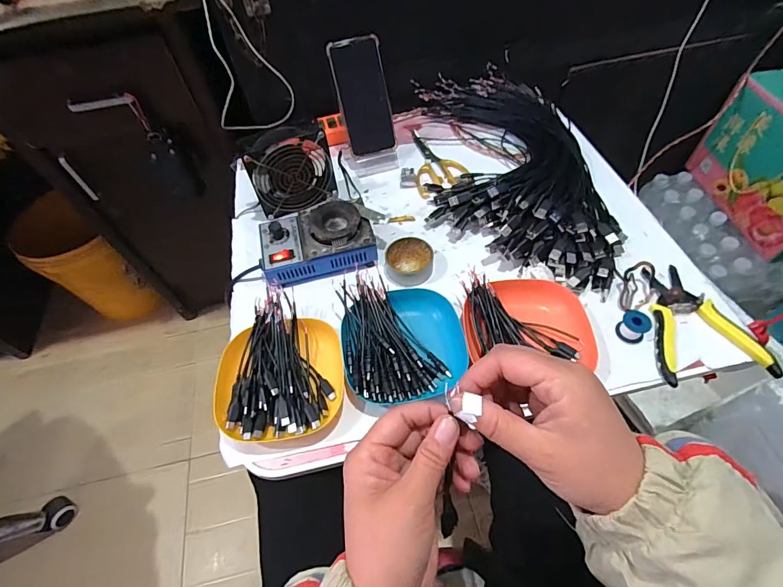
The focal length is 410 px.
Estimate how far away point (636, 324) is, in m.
0.461
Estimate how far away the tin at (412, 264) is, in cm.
55.1
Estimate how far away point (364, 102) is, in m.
0.639
